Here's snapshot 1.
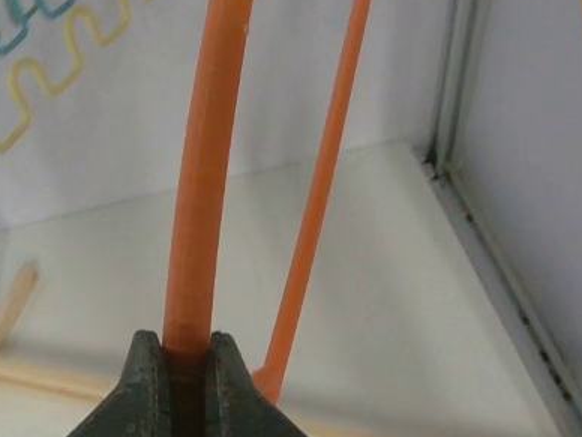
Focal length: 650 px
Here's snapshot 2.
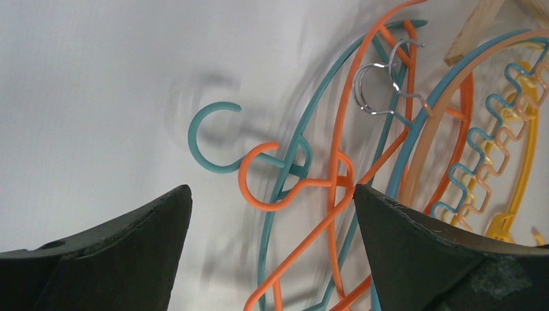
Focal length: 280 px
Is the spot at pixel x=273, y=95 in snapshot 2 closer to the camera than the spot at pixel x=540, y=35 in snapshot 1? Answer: Yes
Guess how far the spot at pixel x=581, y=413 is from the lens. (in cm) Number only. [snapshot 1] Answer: 63.0
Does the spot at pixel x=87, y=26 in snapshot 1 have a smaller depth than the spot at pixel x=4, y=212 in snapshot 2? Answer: No
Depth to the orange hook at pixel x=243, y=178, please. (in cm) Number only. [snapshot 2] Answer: 23.4
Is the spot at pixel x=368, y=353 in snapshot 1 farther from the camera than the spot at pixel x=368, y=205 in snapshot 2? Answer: Yes
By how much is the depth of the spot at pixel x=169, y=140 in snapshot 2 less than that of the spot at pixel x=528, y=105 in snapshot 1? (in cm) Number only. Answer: 42.3
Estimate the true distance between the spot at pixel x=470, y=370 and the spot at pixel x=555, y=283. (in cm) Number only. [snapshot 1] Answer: 12.3
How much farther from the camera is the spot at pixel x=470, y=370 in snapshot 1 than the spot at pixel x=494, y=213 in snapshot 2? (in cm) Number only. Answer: 27.1
